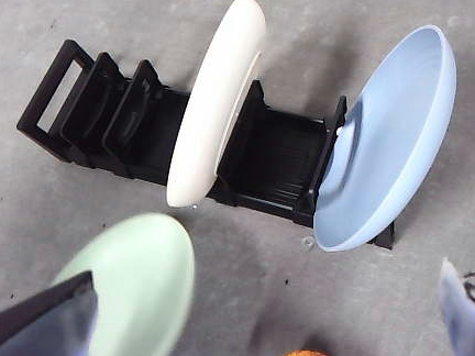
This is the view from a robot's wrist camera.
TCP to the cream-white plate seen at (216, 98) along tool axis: 0.25m
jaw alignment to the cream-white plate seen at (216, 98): 0.04m to the left, 0.00m up
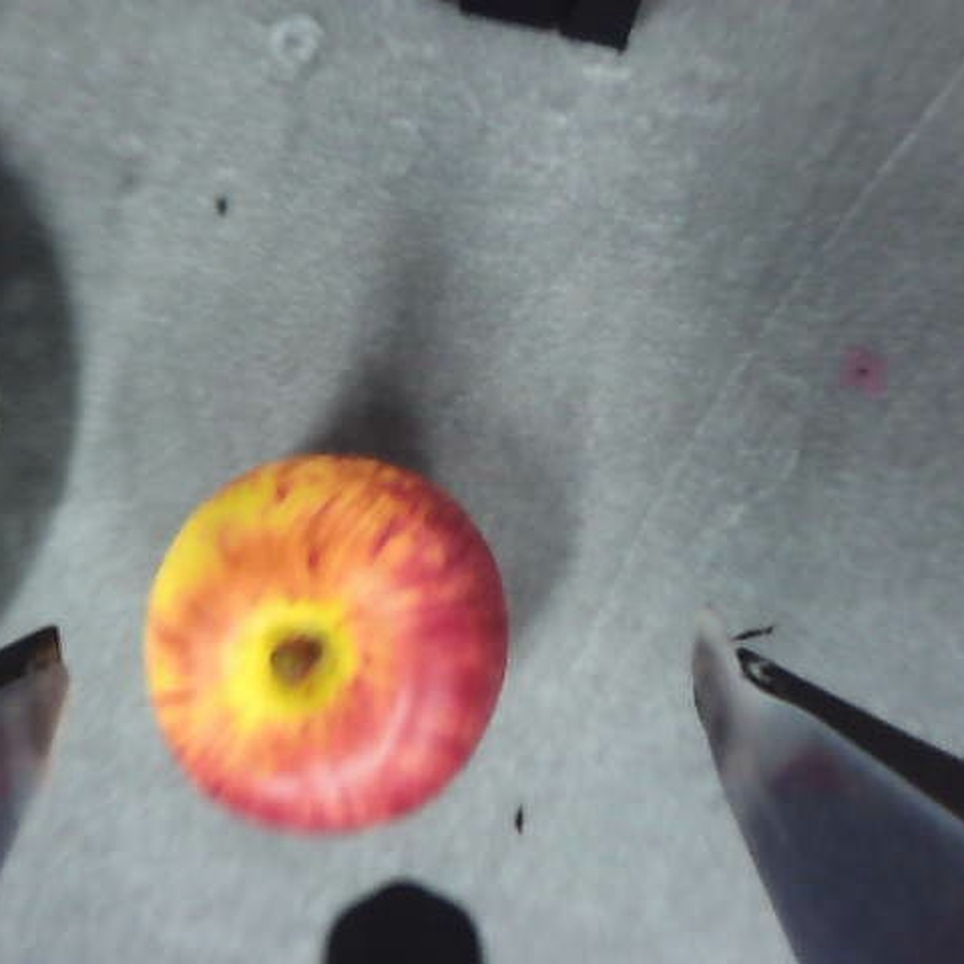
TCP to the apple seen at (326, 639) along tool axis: 0.02m
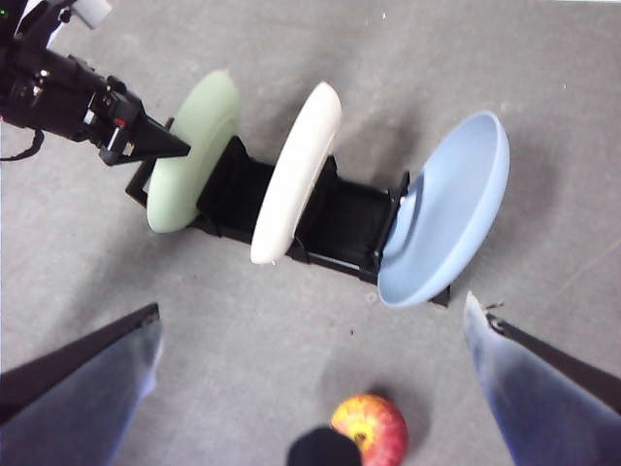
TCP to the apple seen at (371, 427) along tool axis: 0.17m
